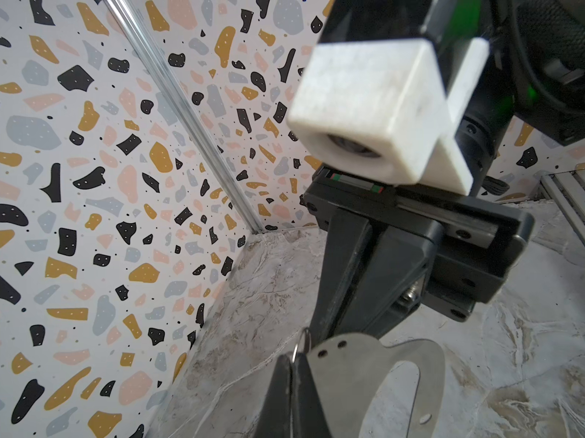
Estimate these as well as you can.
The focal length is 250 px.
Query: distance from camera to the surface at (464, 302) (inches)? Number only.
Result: 4.9
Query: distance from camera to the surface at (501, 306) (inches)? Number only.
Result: 14.9
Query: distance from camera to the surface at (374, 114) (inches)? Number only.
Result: 2.1
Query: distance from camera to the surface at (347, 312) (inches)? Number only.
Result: 4.2
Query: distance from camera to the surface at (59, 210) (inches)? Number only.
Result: 16.1
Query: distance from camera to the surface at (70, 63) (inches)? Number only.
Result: 17.8
